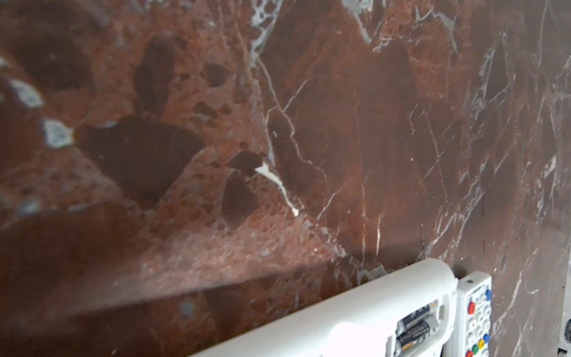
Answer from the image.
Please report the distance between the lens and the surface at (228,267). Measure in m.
0.115

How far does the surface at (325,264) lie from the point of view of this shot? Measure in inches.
5.8

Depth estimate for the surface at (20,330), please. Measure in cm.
8.0

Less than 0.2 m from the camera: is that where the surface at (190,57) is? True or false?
true

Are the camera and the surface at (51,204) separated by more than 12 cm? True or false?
false

